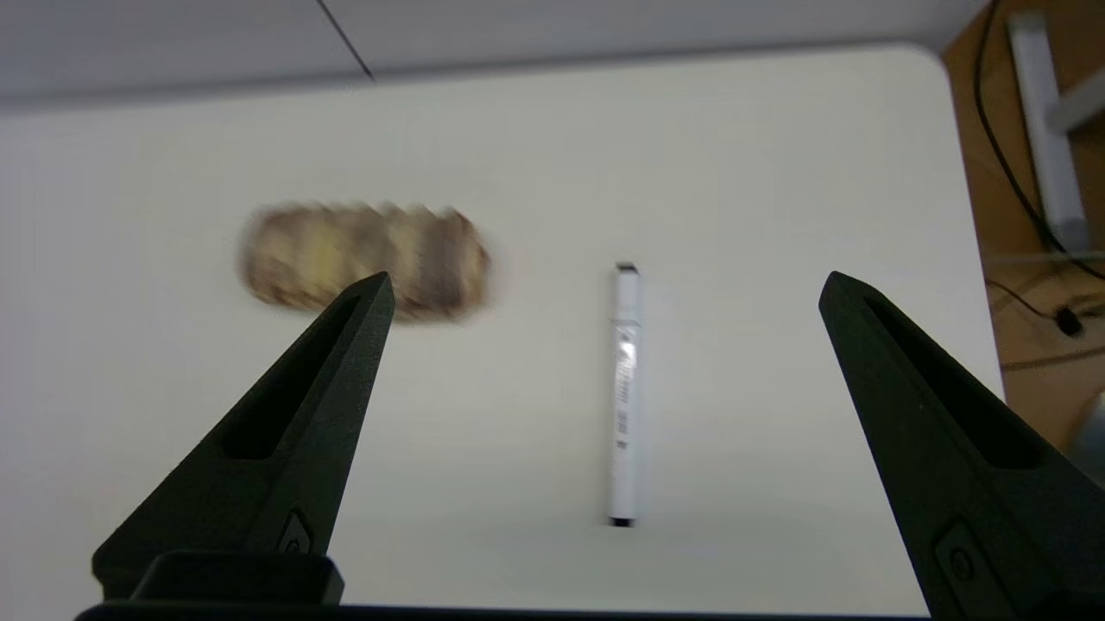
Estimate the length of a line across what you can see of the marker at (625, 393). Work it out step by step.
Actual size ≈ 17.9 cm
Endpoints: (623, 526), (627, 263)
Size in the image = √((627 - 623)² + (526 - 263)²) = 263 px
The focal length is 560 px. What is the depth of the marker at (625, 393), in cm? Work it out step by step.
Depth = focal length · actual size / size in the image = 560 · 17.9 / 263 = 38.1 cm
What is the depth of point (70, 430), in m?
0.42
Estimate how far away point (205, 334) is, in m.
0.42
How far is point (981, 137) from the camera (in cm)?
114.4
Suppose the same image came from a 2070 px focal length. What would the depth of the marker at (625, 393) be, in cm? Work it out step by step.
Depth = focal length · actual size / size in the image = 2070 · 17.9 / 263 = 140.9 cm
